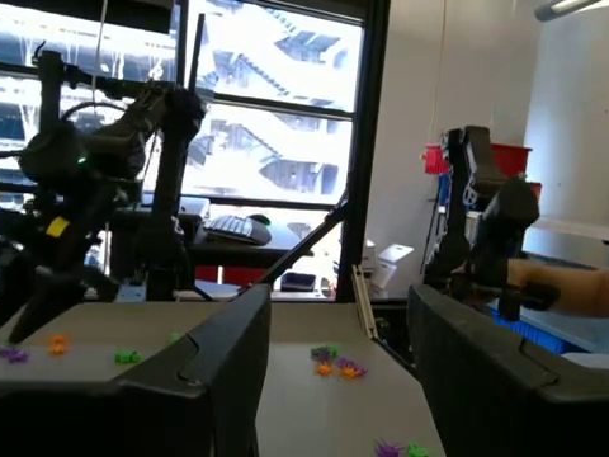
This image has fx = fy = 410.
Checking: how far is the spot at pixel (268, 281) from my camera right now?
31.4 inches
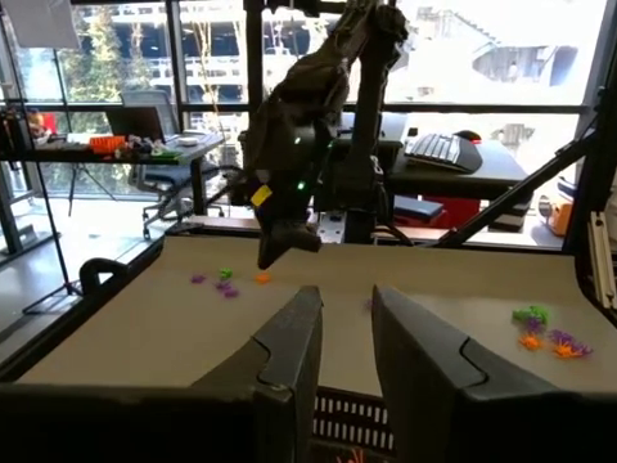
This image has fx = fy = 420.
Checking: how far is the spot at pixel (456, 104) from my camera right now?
122.5 inches
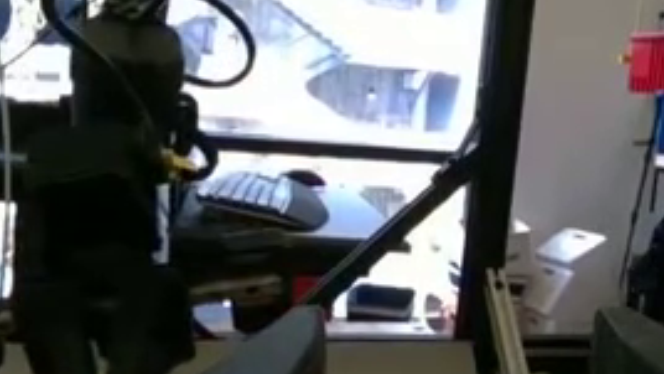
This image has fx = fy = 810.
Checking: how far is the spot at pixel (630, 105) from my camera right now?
119.0 inches
